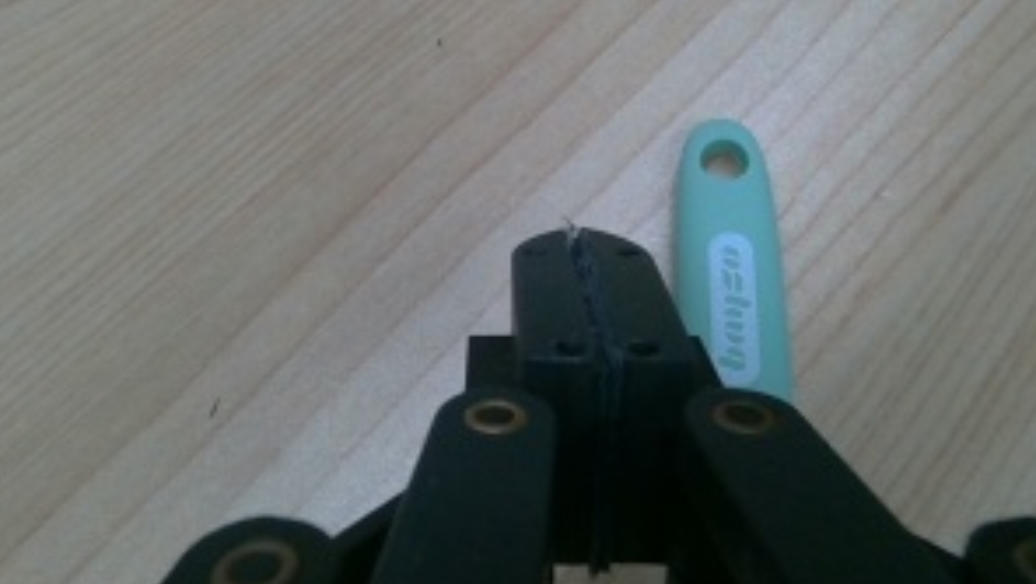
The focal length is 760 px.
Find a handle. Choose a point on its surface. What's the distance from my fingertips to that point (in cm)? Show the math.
Where the fingertips would meet: pixel (562, 302), depth ≈ 11.4 cm
Handle: pixel (733, 292), depth ≈ 12.2 cm
Forward = object depth - fingertip depth = 12.2 - 11.4 = 0.8 cm
Right of the fingertips ≈ 2.8 cm
Down from the fingertips ≈ -0.1 cm
Total distance = √(forward² + right² + down²) = √(0.8² + 2.8² + (-0.1)²) = 2.9 cm
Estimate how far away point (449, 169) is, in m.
0.141
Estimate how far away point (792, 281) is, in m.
0.127
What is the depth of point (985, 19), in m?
0.139
